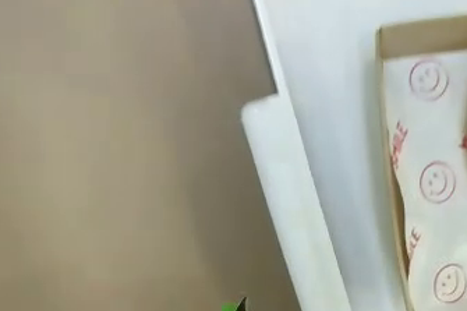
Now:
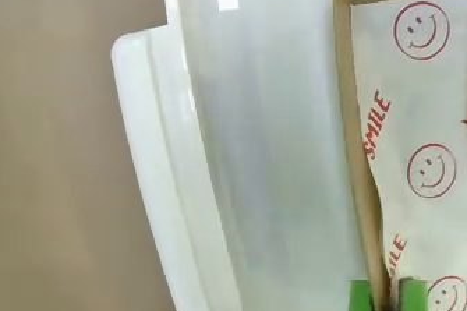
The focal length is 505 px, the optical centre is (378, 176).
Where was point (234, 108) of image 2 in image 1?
[327, 156]
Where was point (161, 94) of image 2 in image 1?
[283, 150]
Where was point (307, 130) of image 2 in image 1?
[378, 165]
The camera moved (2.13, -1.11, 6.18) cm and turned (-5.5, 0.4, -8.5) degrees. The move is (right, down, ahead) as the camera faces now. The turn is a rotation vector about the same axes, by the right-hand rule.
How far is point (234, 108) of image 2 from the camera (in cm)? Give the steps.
In image 1: (327, 156)
Lens distortion: small
Without the rotation = (327, 156) rotated by (5.5, -0.4, 8.5) degrees = (330, 100)
Disparity in x = 330 - 234 = 96 px
Pixels from centre = 330 - 378 = -48 px
Depth = (focal length · move right - pixels from centre · move ahead) / disparity = (505 · 2.13 - (-48) · 6.18) / 96 = (1075.65 - (-296.64)) / 96 = 1372.29 / 96 = 14.3 cm
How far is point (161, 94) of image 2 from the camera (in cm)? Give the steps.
In image 1: (283, 150)
Lens distortion: too large to triangulate
Depth by eye ≈ 11.7 cm
